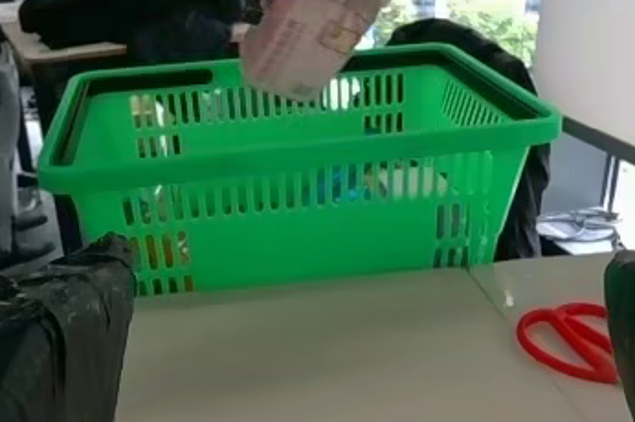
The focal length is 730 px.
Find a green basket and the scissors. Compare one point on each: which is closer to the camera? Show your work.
Green basket: pixel (235, 184), depth ≈ 53.1 cm
Scissors: pixel (586, 340), depth ≈ 47.4 cm
Comparison: 47.4 < 53.1
Closer to the camera: scissors
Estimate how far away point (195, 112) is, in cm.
77.3
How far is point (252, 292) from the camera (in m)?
0.566
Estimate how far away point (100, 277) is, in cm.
8.7
